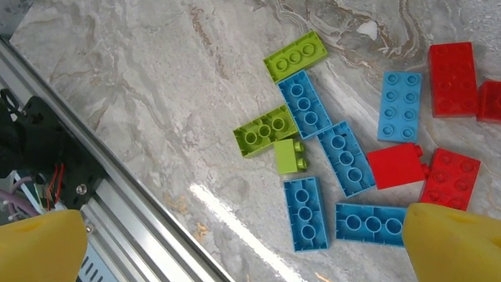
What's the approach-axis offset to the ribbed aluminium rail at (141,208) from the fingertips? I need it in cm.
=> 23.0
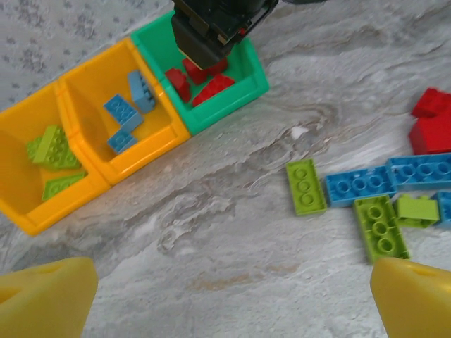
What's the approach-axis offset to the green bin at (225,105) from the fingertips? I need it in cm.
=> 28.6
